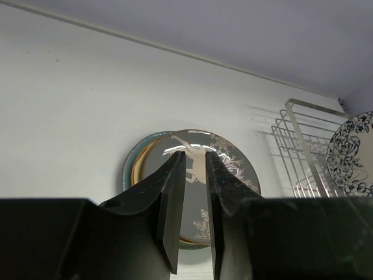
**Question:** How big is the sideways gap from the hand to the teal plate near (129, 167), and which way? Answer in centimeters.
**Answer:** left 11.4

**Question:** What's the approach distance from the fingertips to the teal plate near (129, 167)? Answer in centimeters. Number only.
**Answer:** 12.3

